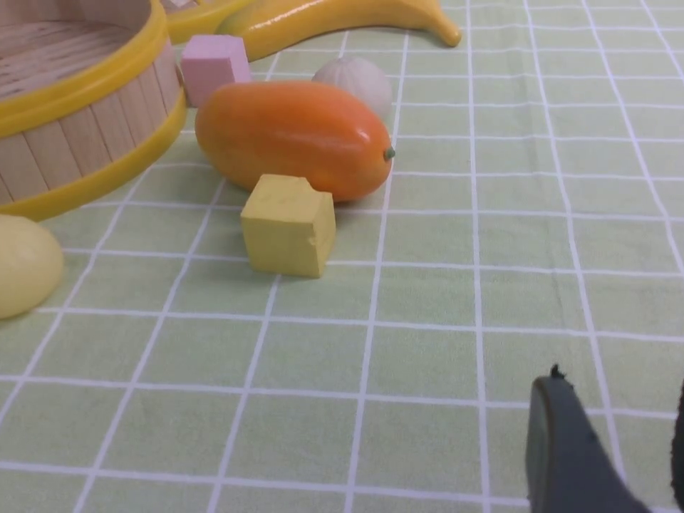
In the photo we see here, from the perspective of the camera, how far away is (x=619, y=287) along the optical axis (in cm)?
31.0

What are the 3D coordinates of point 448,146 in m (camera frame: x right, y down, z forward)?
(0.068, -0.071, 0.413)

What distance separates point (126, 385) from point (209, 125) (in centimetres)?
14.8

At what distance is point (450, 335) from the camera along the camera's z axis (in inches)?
11.70

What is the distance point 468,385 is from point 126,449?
0.475 feet

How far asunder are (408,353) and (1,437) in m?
0.177

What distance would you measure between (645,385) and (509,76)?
27.8cm

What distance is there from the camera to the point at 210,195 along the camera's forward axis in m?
0.394

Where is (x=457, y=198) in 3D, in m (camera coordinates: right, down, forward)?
(0.067, -0.034, 0.373)

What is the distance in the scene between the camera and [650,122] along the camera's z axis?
412 millimetres

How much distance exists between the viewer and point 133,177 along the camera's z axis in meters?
0.410

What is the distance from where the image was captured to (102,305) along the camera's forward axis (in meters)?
0.331

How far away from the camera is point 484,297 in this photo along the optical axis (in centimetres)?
31.3

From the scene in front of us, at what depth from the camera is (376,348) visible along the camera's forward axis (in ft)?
0.969

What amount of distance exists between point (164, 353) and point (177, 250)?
0.073m

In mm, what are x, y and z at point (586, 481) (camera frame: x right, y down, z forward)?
(30, 27, 77)

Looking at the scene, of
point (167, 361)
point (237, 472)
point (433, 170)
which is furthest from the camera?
point (433, 170)

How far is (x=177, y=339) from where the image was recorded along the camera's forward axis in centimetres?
31.1

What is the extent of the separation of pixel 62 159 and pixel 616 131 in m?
0.334

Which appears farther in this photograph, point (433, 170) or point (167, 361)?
point (433, 170)

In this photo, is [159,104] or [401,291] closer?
[401,291]

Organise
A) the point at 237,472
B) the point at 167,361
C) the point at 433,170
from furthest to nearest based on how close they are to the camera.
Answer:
the point at 433,170, the point at 167,361, the point at 237,472

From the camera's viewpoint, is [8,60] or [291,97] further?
[8,60]
